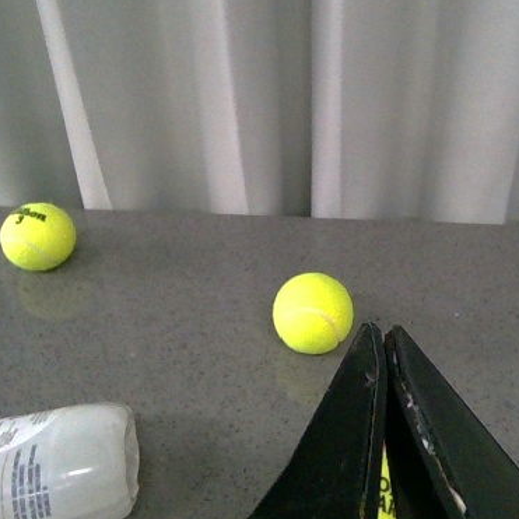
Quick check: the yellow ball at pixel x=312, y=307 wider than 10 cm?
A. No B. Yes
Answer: A
